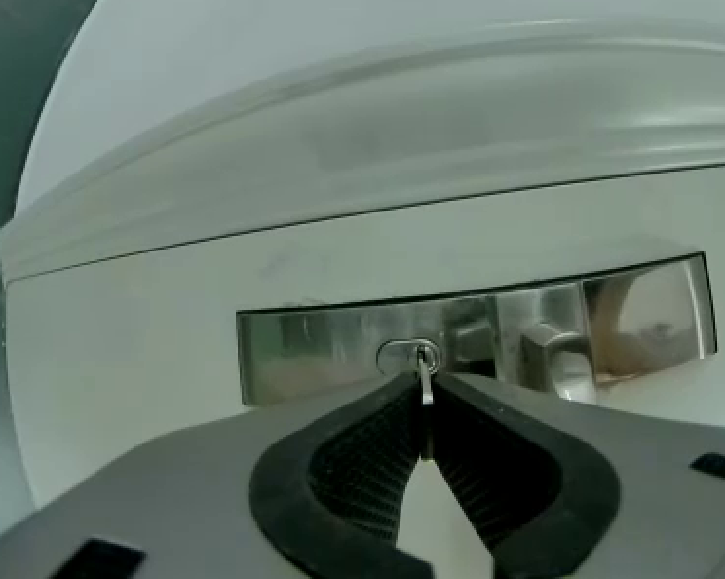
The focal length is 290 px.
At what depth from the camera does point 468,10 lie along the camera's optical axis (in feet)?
0.508

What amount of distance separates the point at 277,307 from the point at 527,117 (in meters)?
0.206

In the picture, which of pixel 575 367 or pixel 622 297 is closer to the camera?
pixel 575 367

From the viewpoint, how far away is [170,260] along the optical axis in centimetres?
24.6

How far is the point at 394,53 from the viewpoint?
15.6 centimetres

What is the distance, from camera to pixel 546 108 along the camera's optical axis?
0.135 meters

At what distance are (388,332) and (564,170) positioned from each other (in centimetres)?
14.9

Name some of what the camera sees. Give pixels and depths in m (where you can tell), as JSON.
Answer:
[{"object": "small metal key", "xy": [425, 379]}, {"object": "lever door handle", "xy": [558, 357], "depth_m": 0.102}, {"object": "steel lock plate", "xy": [308, 346], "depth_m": 0.195}]

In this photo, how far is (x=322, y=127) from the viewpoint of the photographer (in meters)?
0.181

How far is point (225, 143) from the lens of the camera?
0.680 ft

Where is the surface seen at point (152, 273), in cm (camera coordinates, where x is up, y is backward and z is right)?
(0.8, -25.4, -19.3)

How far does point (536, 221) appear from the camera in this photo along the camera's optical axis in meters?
0.152

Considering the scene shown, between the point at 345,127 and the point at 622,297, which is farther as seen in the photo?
the point at 345,127

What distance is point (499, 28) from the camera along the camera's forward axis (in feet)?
0.442

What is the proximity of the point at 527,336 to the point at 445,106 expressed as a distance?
145mm

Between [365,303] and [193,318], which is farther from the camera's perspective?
[193,318]

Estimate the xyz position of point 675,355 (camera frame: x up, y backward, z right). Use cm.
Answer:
(-5.1, -12.0, 18.4)

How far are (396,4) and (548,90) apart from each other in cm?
15.6
